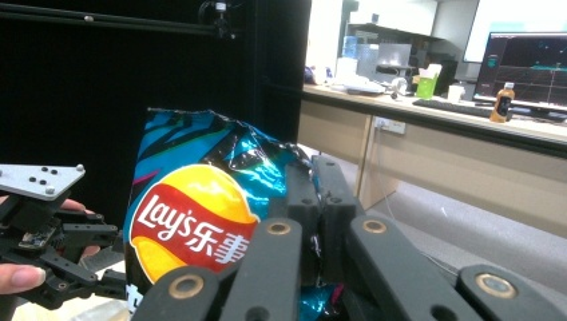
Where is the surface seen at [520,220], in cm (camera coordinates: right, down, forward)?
(106.8, 26.5, 129.7)

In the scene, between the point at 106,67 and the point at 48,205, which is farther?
the point at 106,67

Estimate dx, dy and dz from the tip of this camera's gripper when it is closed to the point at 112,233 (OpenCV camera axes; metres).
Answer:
(-0.189, 0.070, 0.195)

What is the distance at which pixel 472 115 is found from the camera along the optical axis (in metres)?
1.332

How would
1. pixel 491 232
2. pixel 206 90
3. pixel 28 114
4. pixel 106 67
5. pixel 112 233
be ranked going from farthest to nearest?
pixel 491 232 > pixel 206 90 > pixel 106 67 > pixel 28 114 > pixel 112 233

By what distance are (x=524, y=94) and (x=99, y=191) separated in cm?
204.3

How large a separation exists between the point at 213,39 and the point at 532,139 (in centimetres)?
122.9

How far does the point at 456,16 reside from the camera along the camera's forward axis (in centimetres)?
352.6

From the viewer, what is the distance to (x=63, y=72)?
38.36 inches

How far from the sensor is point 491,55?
4.920 feet

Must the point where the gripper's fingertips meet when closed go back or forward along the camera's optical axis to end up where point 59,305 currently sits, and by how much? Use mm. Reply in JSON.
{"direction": "forward", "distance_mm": 123}

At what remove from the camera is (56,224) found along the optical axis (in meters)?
0.272

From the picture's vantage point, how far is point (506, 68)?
4.847ft

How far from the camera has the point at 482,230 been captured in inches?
71.56

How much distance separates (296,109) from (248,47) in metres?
0.371

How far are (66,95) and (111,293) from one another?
1012 mm

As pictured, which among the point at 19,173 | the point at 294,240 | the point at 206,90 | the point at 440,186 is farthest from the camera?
the point at 440,186

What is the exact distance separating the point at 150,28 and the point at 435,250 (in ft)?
5.742

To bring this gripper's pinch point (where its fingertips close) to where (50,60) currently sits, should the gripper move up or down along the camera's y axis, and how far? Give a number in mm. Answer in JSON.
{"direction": "up", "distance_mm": 333}

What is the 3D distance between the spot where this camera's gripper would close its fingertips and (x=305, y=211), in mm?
31

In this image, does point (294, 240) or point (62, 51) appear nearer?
point (294, 240)

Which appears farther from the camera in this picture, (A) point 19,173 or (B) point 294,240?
(A) point 19,173

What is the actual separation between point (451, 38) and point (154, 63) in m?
3.765

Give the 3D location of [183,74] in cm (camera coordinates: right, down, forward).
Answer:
(-43.1, -37.7, 126.0)

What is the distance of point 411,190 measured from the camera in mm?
2249

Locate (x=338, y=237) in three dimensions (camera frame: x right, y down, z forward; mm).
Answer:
(16, 21, 82)

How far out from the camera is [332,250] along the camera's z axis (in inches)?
3.23
